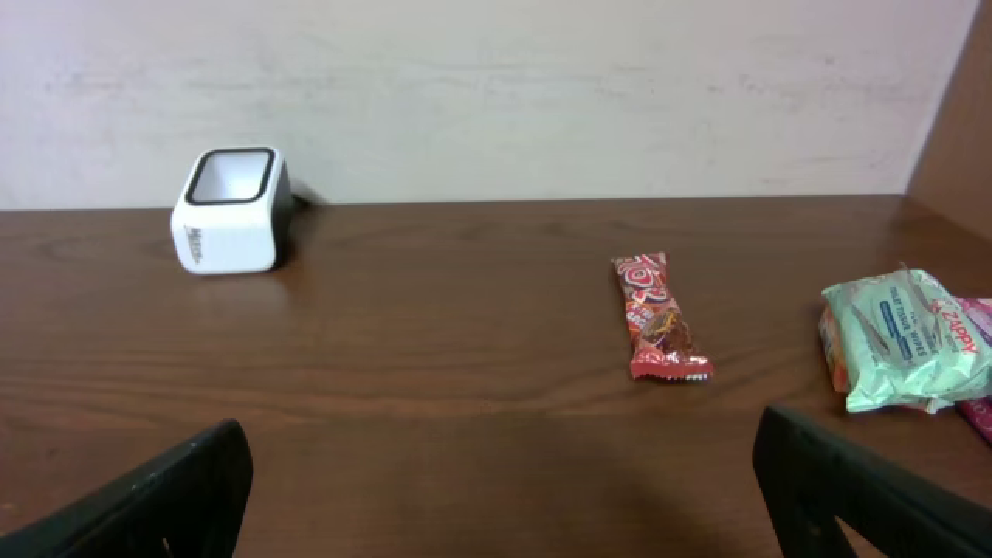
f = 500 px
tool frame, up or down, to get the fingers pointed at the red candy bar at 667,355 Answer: Down.
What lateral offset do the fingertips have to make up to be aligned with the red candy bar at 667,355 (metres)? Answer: Right: 0.117 metres.
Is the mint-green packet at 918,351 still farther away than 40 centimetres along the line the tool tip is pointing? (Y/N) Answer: N.
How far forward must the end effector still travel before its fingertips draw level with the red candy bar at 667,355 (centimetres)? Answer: Approximately 21.6 centimetres.
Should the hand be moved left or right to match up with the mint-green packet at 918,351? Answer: Right.
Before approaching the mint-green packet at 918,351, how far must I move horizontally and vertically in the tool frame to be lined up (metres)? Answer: Right: 0.254 metres, then down: 0.093 metres.
